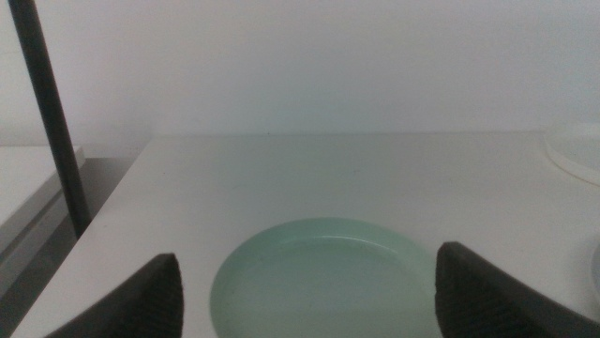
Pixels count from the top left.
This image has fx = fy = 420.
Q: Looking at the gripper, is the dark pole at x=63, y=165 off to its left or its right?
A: Left
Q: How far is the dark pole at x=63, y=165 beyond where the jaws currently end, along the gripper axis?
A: Around 29.8 cm
